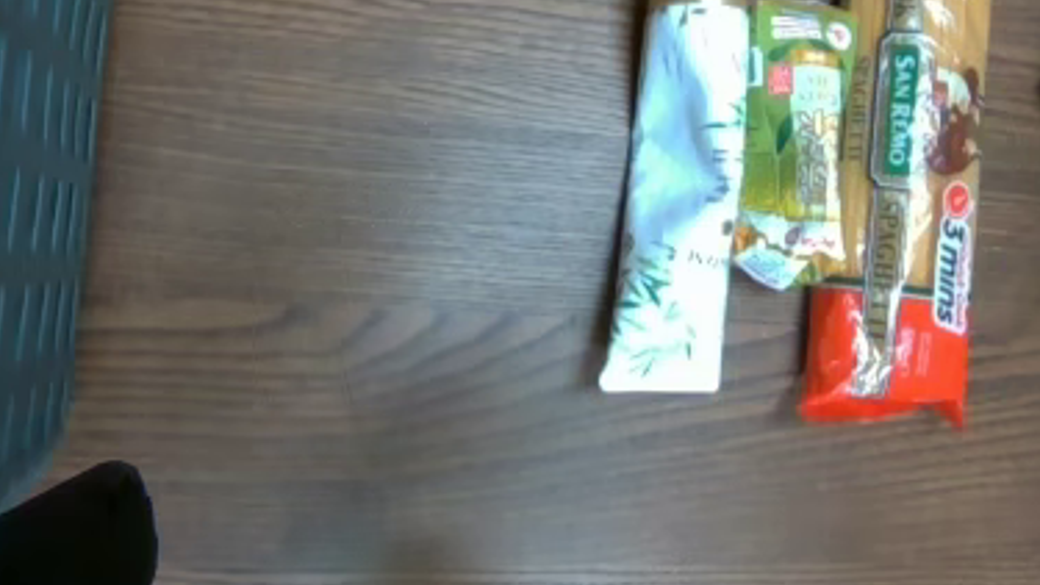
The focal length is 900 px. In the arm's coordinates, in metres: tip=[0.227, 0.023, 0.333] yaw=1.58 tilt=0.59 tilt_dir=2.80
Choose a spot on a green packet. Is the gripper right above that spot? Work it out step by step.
Green packet: at (789, 250)
Going straight down, the gripper lands at: (444, 332)
Error right in the picture ≈ 0.157 m
Error up in the picture ≈ 0.041 m
Picture right, in the arm's axes = (cos(yaw), sin(yaw)) = (cos(1.58), sin(1.58)) = (-0.009, 1.000)
Picture up, in the arm's axes = (-sin(yaw), cos(yaw)) = (-1.000, -0.009)
Move = error right * picture right + error up * picture up = 0.157 * (-0.009, 1.000) + 0.041 * (-1.000, -0.009) = (-0.042, 0.157) m
New position = tip + move = (0.227, 0.023) + (-0.042, 0.157) = (0.185, 0.180) m
Distance to move = sqrt((-0.042)^2 + 0.157^2) = 0.163 m
Lined up (within 0.02 m)? 0.163 >= 0.02, so no
